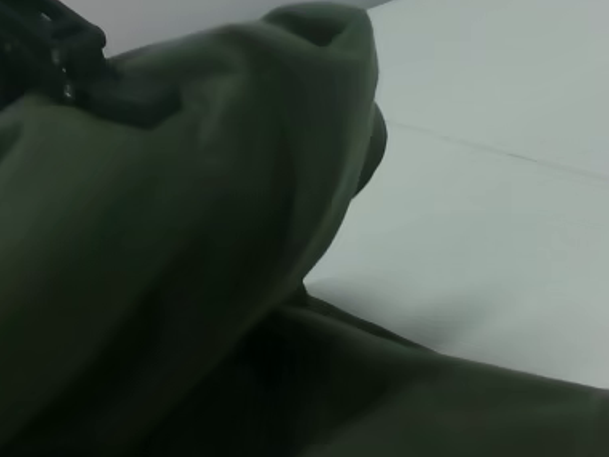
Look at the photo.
depth difference (the point at (380, 276) farther than the point at (518, 384))	12.7 cm
closest to lens, the point at (555, 223) or the point at (552, 79)	the point at (555, 223)
lens-to-point at (374, 432) distance	37.8 cm
distance camera to the point at (419, 409)	38.4 cm
camera depth of the point at (524, 403)	37.5 cm
